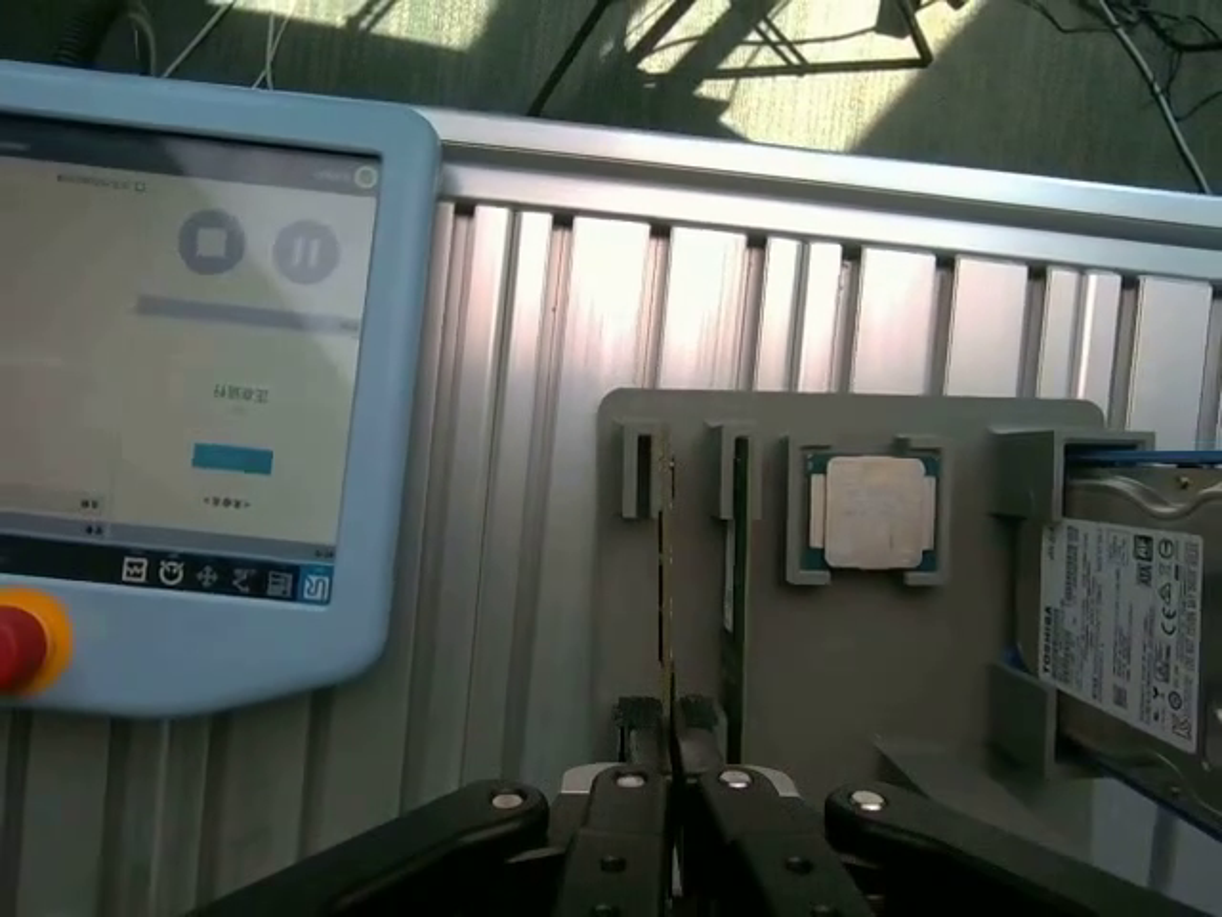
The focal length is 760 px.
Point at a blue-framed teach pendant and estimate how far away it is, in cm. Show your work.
Position in the image: (193, 383)
Edge pixels: (170, 718), (223, 86)
Size in pixels = √((223 − 170)² + (718 − 86)²) = 634 px
Real size ≈ 22.6 cm
Distance from the camera = focal length × real size ÷ size in pixels = 760 × 22.6 ÷ 634 = 27.1 cm
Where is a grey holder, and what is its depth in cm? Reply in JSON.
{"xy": [955, 669], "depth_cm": 30.4}
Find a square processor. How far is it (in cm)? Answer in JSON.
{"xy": [877, 512], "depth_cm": 29.0}
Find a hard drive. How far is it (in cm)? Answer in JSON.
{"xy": [1127, 633], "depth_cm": 23.7}
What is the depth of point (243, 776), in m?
0.300
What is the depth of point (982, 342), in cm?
31.0
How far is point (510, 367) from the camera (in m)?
0.302
